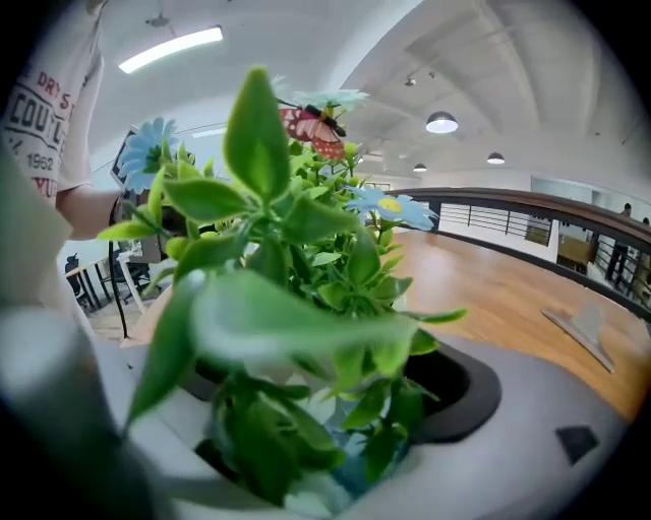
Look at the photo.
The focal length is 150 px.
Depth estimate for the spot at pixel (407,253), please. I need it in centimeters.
roughly 42 cm
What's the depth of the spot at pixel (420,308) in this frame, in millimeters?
roughly 199 mm
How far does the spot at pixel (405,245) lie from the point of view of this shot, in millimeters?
roughly 499 mm
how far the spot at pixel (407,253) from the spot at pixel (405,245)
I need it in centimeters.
roughly 9 cm
